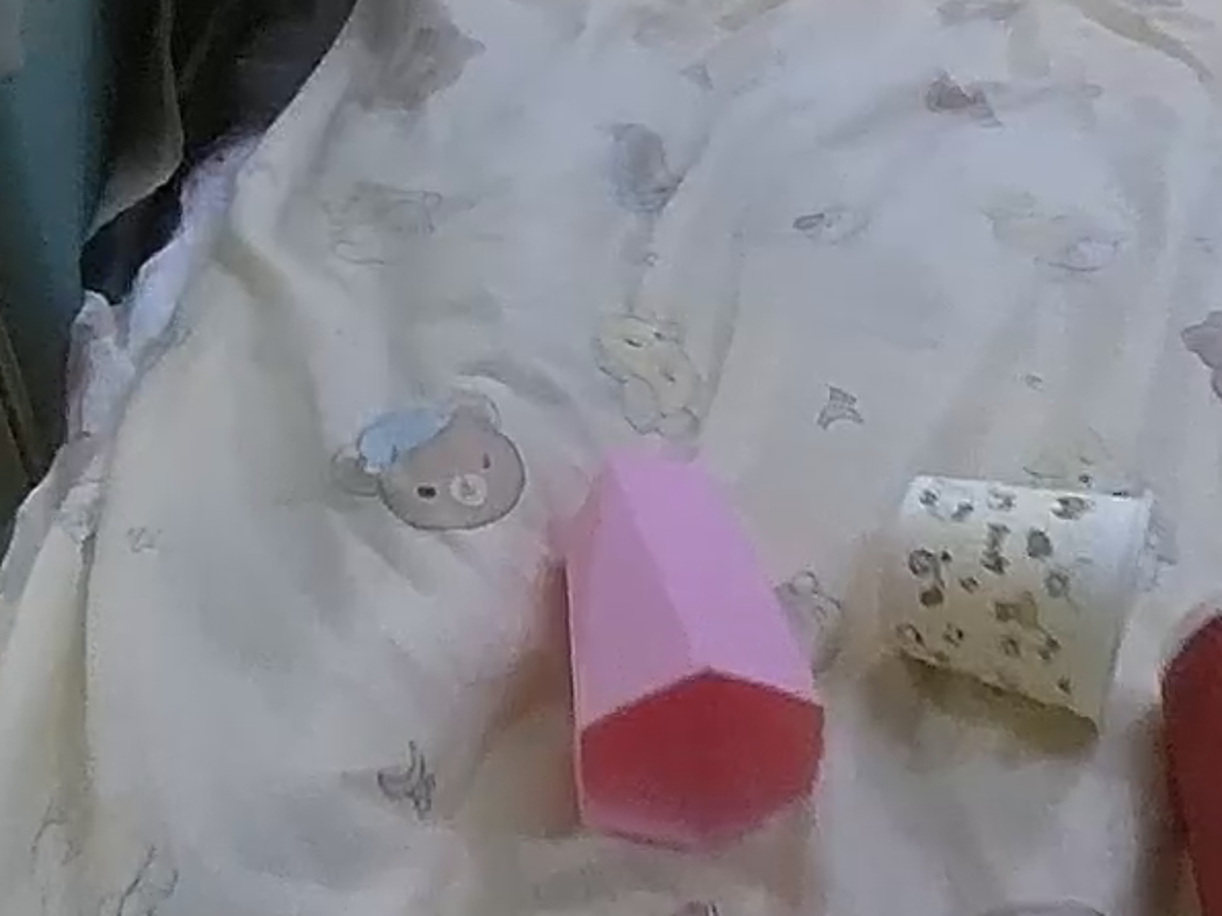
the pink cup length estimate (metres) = 0.110
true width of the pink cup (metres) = 0.057
